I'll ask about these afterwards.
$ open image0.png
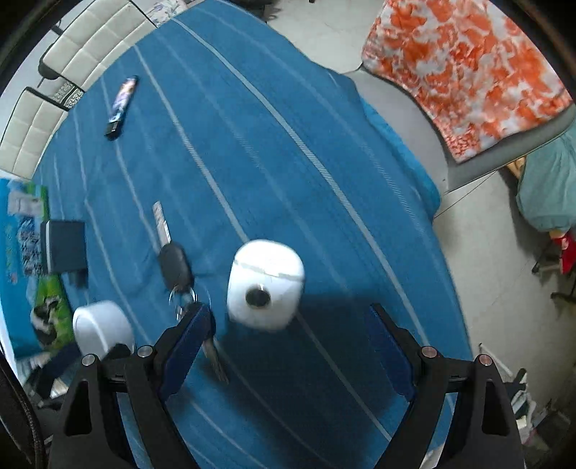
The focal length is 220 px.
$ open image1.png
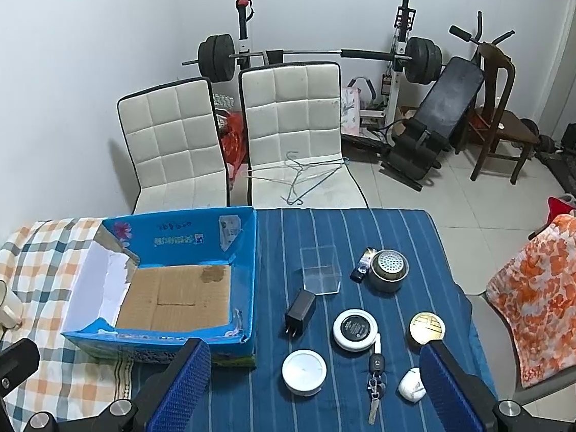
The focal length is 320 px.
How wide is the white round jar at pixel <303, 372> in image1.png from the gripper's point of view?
It's about 0.068 m across.
